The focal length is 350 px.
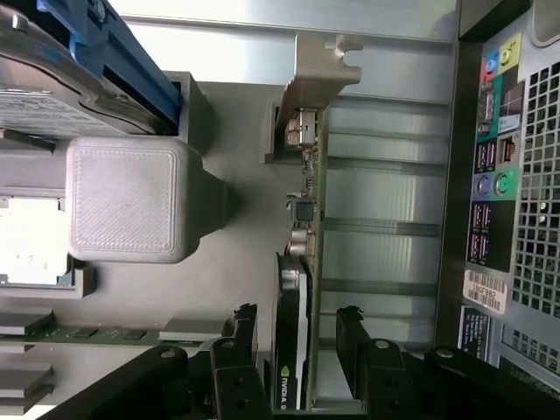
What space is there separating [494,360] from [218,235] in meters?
0.18

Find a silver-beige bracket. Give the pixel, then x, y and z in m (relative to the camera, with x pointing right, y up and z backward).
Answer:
(319, 74), at (0.011, 0.039, -0.097)

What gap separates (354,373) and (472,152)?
159 mm

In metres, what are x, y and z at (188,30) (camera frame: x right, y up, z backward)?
(-0.058, 0.117, -0.218)

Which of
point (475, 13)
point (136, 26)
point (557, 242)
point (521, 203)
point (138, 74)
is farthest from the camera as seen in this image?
point (136, 26)

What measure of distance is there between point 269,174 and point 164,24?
117 mm

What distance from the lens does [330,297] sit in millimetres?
226

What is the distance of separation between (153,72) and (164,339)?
0.14 m

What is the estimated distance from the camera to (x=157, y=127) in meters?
0.17

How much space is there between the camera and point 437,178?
223 mm

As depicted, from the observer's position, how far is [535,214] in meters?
0.16

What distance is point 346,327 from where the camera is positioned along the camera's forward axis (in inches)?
5.11

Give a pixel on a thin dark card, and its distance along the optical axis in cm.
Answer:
[291, 289], 14.4 cm

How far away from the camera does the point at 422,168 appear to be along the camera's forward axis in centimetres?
22.4

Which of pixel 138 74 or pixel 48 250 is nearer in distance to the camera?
pixel 138 74

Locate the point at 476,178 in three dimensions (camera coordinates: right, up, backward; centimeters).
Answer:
(11.7, 2.1, -20.3)

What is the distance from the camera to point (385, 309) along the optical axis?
22.6 centimetres

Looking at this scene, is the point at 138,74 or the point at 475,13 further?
the point at 475,13

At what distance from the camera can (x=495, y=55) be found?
19.2cm
